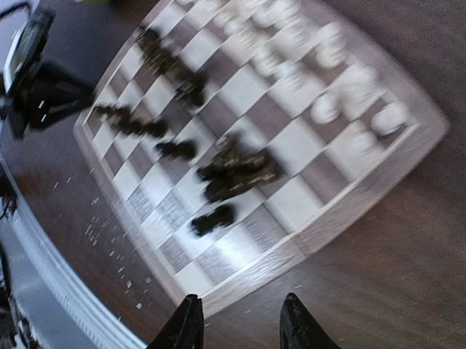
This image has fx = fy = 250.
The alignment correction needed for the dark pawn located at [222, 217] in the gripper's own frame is 1.5 cm left and 3.7 cm down.
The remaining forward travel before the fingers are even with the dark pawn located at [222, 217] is 12.0 cm.
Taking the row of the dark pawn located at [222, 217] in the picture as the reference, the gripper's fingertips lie below it.
